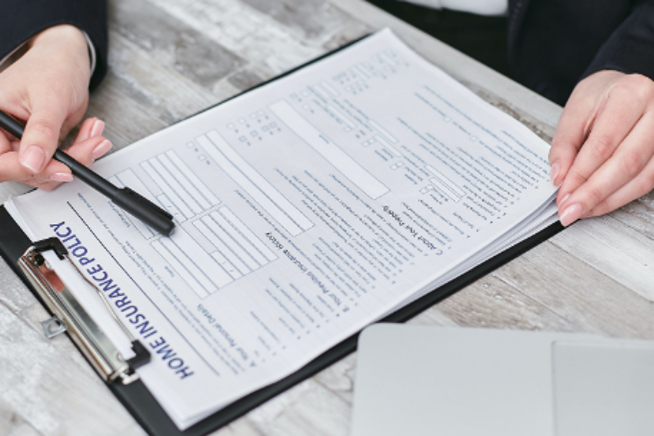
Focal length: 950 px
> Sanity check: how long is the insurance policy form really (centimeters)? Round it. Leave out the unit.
31
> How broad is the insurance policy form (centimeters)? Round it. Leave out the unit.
17
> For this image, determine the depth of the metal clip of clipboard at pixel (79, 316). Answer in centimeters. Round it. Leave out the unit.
57
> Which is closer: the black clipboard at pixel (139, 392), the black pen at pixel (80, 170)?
black clipboard
